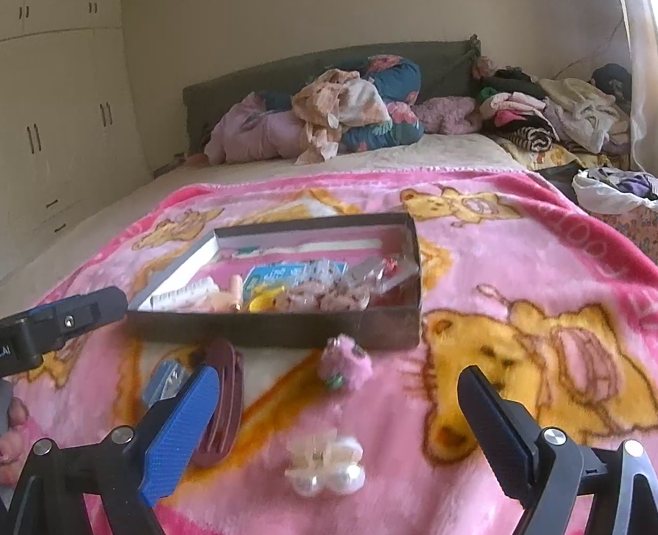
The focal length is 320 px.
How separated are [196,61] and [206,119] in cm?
59.7

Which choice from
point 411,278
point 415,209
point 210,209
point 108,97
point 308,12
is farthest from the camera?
point 108,97

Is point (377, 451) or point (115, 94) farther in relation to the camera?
point (115, 94)

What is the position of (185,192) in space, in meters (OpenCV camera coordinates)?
(-0.426, -0.227, 0.869)

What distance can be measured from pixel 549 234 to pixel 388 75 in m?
1.178

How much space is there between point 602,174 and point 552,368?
1.425 meters

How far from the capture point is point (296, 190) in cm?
69.1

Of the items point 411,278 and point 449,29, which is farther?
point 449,29

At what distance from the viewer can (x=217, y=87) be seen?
2.032m

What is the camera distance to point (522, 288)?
290 millimetres

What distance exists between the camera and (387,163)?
93.8cm

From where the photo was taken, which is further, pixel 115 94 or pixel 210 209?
pixel 115 94

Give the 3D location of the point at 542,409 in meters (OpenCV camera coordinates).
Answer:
(0.146, 0.096, 0.168)

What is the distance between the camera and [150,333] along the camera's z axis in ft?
0.966

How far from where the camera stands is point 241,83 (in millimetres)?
1982

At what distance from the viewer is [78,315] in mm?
118

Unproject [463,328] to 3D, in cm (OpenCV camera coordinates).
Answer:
(11.6, 5.2, 25.5)

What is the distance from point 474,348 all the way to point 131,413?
294mm

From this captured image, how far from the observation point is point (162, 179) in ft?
5.339

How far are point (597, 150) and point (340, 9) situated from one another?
6.129 feet

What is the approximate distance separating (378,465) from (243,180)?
106.3 centimetres

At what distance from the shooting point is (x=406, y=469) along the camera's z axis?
6.19 inches

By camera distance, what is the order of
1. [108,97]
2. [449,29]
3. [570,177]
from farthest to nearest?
1. [108,97]
2. [449,29]
3. [570,177]
